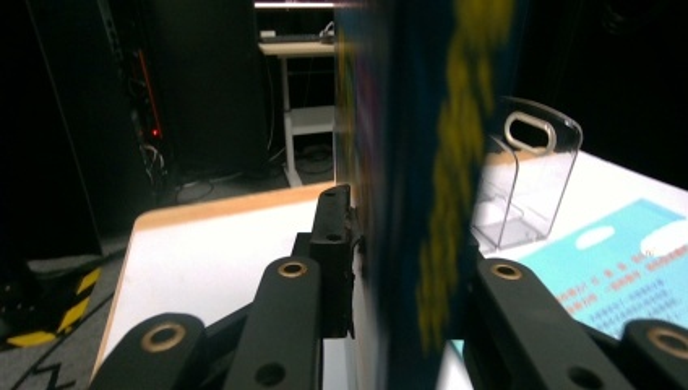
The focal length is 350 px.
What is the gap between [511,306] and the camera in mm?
62

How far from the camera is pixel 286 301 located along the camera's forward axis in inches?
2.50

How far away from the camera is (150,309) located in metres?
0.34

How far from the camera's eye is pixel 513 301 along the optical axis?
0.06 metres

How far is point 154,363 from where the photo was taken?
5.0 cm

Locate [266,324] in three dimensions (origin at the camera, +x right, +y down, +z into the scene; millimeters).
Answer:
(-13, 21, 57)

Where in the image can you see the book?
[430, 202]

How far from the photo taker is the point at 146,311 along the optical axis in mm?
341

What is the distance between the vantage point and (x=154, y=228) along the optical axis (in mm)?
469

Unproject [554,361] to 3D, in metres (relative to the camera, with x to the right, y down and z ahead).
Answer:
(0.030, 0.023, 0.049)

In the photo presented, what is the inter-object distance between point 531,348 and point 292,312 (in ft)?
0.12

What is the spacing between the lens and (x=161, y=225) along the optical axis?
478 millimetres
